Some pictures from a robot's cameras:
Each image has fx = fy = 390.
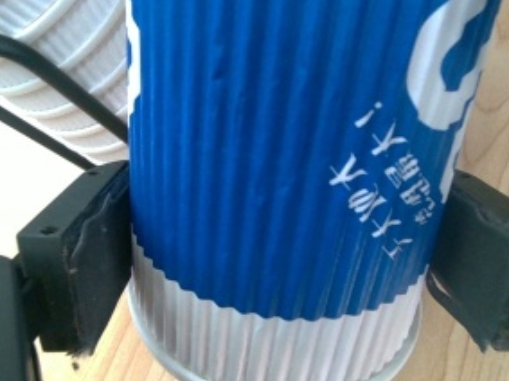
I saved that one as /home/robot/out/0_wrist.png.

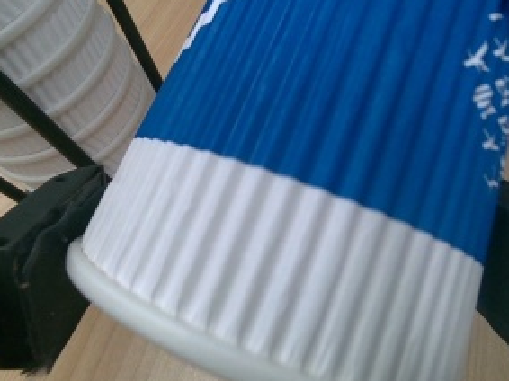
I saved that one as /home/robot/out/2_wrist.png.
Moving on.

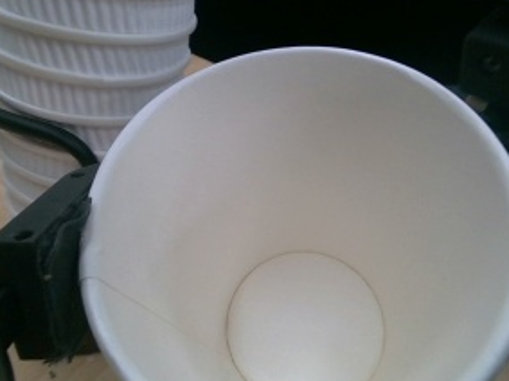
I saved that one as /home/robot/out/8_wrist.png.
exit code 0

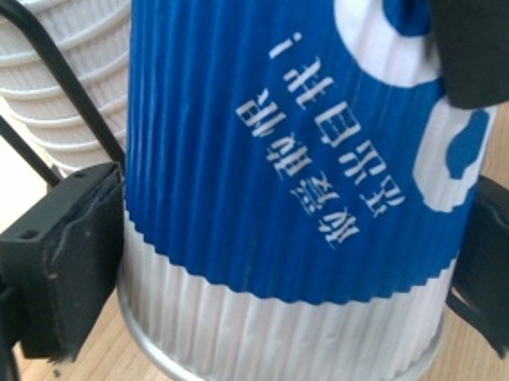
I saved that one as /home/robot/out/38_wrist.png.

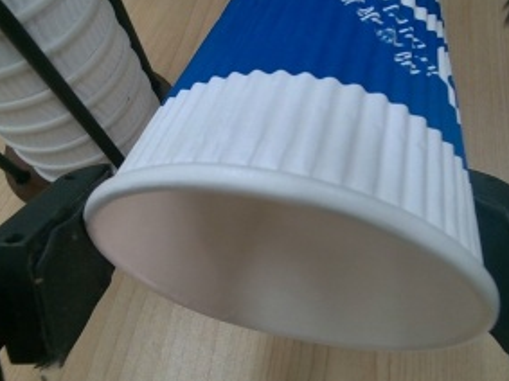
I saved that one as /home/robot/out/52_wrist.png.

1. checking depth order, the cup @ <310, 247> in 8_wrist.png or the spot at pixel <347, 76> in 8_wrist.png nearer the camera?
The spot at pixel <347, 76> in 8_wrist.png is closer.
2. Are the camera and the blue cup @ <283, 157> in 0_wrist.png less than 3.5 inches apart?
yes
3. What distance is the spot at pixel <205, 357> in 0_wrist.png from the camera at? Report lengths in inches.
Looks like 3.2 inches.
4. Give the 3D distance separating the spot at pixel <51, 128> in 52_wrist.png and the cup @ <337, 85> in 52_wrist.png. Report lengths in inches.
About 5.9 inches apart.
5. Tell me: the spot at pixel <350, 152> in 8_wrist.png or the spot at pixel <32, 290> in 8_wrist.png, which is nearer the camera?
The spot at pixel <32, 290> in 8_wrist.png is closer to the camera.
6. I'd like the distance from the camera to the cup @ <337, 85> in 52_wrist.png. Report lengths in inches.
Looks like 2.2 inches.
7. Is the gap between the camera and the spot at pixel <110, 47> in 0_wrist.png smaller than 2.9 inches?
no
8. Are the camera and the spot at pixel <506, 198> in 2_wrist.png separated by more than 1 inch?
yes
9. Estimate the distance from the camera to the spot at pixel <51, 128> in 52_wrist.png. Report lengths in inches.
Close to 6.6 inches.
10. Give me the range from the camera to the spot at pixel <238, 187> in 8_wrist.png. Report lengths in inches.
It's about 4.6 inches away.
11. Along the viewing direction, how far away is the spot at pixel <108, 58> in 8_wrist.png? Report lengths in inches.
The depth is 5.0 inches.
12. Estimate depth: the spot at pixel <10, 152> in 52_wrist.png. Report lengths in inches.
Roughly 8.7 inches.
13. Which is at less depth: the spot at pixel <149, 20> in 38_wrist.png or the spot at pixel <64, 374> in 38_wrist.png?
That's the spot at pixel <149, 20> in 38_wrist.png.
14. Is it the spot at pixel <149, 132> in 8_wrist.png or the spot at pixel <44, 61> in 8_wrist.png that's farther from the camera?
The spot at pixel <44, 61> in 8_wrist.png is more distant.
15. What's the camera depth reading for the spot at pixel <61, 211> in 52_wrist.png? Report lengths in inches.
Estimated at 2.7 inches.
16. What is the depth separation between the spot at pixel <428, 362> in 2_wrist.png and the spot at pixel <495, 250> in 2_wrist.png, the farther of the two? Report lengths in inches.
0.8 inches.
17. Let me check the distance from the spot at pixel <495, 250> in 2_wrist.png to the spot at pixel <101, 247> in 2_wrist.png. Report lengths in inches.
The distance is about 3.0 inches.
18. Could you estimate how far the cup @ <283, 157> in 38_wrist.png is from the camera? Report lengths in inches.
Estimated at 2.2 inches.
